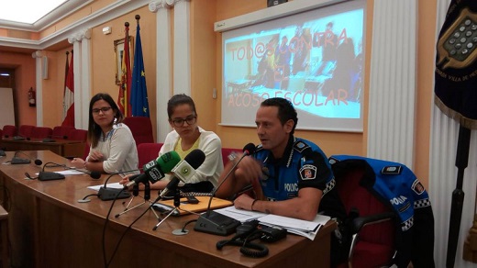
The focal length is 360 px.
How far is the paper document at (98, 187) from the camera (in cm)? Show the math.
Opposite edges: (87, 188), (123, 185)
Real size across the line of sight: about 18.6 cm
Apparent size = sqrt((123 - 87)^2 + (188 - 185)^2) = 36 px
Depth = focal length * real size / apparent size = 360 * 18.6 / 36 = 186.0 cm
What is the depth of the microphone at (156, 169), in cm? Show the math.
Opposite edges: (127, 187), (177, 153)
Real size across the line of sight: about 21.3 cm
Apparent size = sqrt((177 - 127)^2 + (187 - 153)^2) = 60 px
Depth = focal length * real size / apparent size = 360 * 21.3 / 60 = 127.8 cm
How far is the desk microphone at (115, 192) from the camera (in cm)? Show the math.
Opposite edges: (97, 194), (129, 194)
Real size across the line of sight: about 14.8 cm
Apparent size = 129 - 97 = 32 px
Depth = focal length * real size / apparent size = 360 * 14.8 / 32 = 166.5 cm
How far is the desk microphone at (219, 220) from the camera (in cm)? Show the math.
Opposite edges: (254, 143), (200, 232)
Real size across the line of sight: about 34.7 cm
Apparent size = sqrt((254 - 200)^2 + (232 - 143)^2) = 104 px
Depth = focal length * real size / apparent size = 360 * 34.7 / 104 = 120.1 cm
